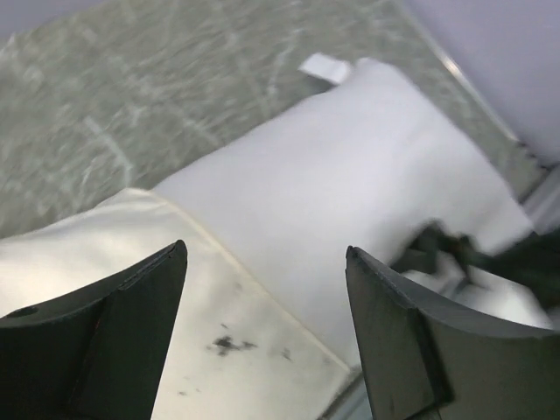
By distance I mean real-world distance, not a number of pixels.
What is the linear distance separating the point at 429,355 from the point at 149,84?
56.3 centimetres

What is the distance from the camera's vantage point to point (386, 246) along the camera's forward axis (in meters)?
0.383

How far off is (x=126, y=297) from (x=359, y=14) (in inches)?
29.40

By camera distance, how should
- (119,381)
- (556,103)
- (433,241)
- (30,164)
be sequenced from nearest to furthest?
(119,381) < (433,241) < (30,164) < (556,103)

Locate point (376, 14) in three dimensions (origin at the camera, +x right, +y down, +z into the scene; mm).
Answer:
(199, -402, 690)

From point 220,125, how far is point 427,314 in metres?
0.507

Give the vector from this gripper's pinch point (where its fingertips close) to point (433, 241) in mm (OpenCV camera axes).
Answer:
(137, 7, 141)

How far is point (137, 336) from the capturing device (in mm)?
101

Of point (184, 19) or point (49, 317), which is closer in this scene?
point (49, 317)

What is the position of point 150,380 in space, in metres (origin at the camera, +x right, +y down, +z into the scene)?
(-0.042, 0.055, 0.111)

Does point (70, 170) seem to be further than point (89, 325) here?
Yes

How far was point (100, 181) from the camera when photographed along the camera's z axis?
473 millimetres

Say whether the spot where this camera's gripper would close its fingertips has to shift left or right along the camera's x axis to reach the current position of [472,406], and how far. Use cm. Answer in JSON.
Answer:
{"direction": "right", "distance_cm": 3.9}

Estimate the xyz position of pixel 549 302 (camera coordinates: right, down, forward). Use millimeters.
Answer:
(194, 64, 242)

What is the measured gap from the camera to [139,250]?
321 mm

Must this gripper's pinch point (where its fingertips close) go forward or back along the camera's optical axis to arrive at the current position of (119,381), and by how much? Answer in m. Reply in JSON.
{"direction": "back", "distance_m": 0.060}

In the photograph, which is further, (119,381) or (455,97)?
(455,97)

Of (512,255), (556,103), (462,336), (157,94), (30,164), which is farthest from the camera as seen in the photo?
(556,103)

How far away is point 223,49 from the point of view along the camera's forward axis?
578 mm

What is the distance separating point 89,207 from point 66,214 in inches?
1.13

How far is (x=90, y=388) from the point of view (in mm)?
76

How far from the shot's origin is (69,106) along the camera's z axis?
489mm

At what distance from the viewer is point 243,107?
1.832 feet

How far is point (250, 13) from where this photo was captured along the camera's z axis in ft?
2.007

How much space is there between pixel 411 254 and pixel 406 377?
22.6 centimetres

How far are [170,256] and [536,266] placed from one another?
0.255 meters

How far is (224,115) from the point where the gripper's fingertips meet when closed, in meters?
0.439
